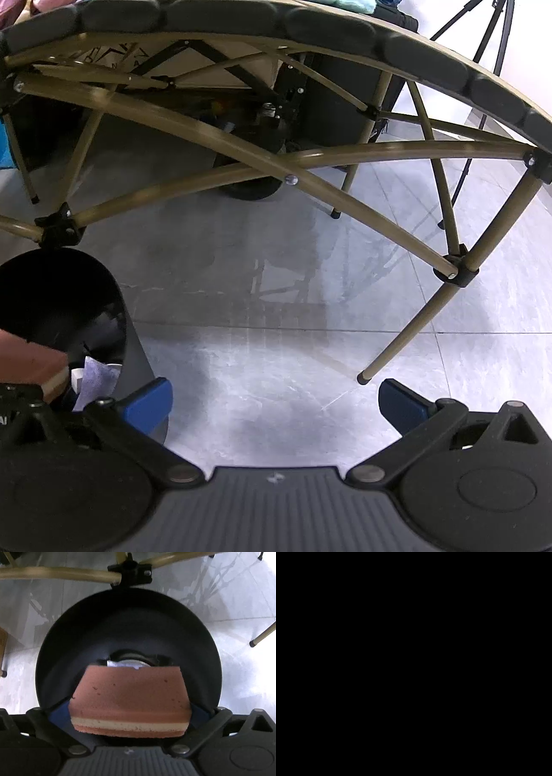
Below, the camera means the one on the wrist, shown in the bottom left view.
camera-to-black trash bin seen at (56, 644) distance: 21 cm
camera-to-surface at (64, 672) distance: 23 cm
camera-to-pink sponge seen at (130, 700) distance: 13 cm
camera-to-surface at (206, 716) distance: 10 cm
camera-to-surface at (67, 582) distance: 55 cm
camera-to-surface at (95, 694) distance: 14 cm
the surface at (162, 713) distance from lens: 12 cm
